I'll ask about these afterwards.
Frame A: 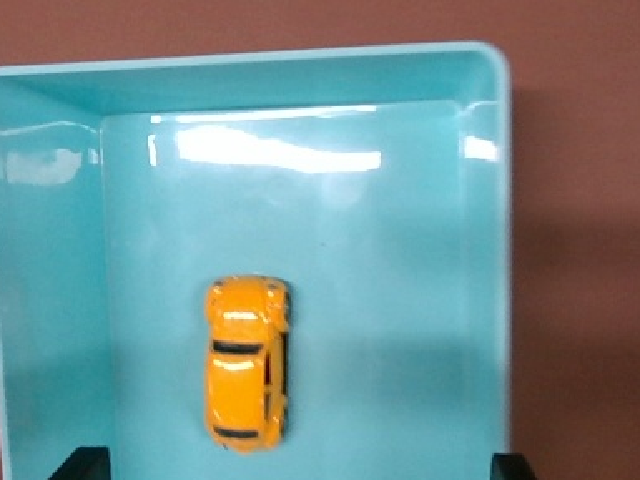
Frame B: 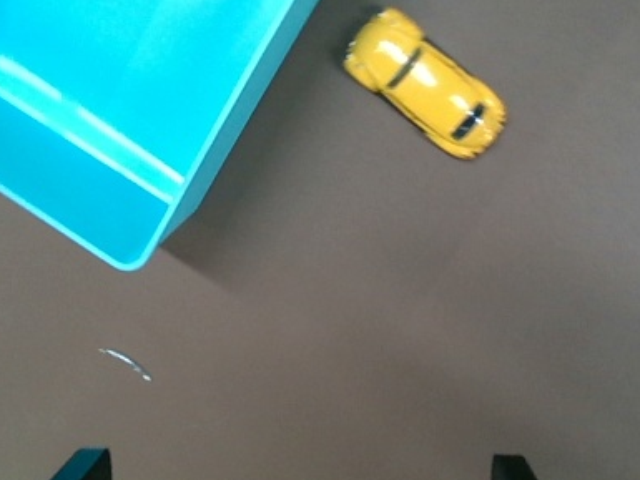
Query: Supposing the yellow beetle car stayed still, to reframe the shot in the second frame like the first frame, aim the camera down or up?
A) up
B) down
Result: A)
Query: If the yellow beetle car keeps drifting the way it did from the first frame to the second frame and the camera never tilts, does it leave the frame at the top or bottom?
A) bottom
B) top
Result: B)
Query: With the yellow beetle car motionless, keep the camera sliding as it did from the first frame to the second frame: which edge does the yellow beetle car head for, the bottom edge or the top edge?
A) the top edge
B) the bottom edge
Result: A)
